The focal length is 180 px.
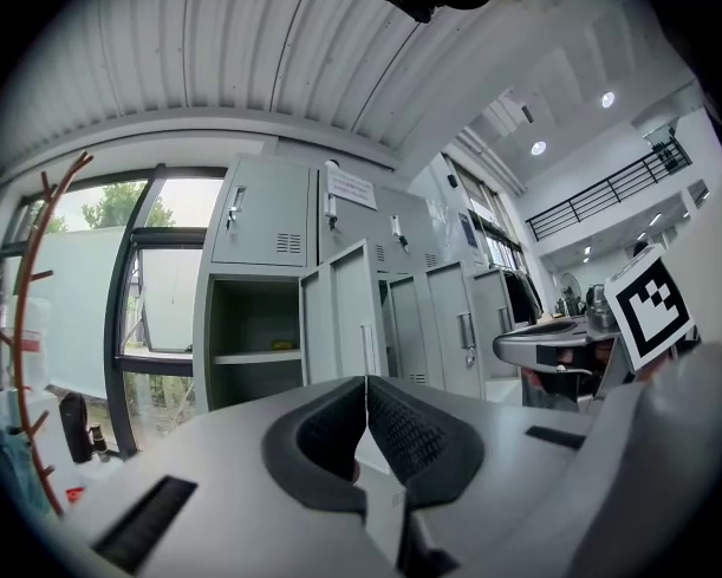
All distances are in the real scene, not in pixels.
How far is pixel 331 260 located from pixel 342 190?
0.371 meters

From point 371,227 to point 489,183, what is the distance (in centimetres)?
619.0

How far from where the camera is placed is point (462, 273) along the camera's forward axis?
0.457 m

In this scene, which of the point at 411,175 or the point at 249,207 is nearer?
the point at 249,207

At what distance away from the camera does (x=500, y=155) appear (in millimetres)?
3473

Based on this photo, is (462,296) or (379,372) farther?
(462,296)

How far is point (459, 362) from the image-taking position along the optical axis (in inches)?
17.13

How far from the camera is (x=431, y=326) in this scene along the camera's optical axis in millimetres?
497

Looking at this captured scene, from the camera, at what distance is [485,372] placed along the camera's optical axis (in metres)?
0.572

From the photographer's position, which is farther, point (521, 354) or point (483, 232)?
point (483, 232)

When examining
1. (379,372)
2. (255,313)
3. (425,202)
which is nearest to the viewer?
(379,372)

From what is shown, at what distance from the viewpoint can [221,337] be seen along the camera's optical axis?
1.600 ft

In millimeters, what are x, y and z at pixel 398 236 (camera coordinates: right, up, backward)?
(155, 215, -711)

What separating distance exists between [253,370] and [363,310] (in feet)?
2.136

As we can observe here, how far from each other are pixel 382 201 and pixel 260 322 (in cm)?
74.5

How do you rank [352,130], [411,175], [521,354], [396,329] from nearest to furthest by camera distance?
[521,354] → [396,329] → [352,130] → [411,175]

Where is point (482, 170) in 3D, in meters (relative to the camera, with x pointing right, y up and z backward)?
(3.438, 3.374, -3.932)

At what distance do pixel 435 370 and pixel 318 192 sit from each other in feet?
2.336

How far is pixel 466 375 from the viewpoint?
413 millimetres

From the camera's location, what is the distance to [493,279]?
59.1 cm

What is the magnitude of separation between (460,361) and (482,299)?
31.5cm

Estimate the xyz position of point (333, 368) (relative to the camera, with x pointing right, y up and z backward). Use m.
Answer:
(-0.057, -0.165, -0.353)

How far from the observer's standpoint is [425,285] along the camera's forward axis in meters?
0.524
